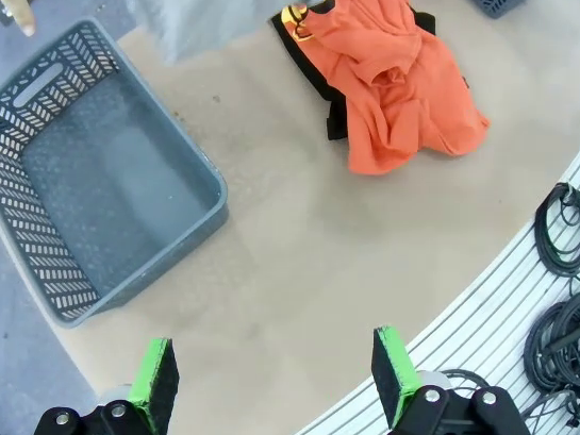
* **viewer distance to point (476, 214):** 49.1 centimetres
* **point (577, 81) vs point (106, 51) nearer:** point (106, 51)
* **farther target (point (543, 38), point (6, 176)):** point (543, 38)
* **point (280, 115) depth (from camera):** 49.6 centimetres
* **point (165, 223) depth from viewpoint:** 46.4 centimetres
